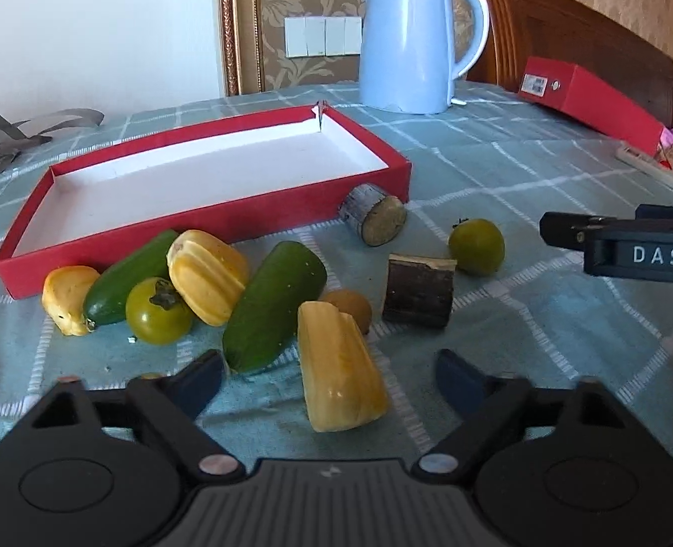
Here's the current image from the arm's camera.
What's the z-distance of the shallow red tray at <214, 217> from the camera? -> 9.0in
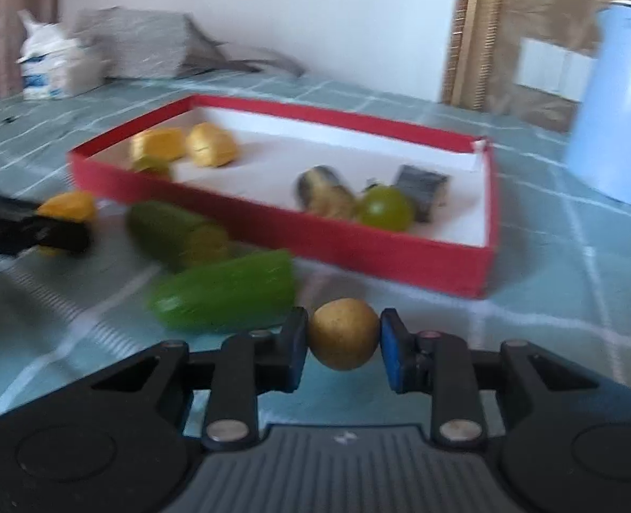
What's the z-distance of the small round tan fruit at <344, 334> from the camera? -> 5.0in
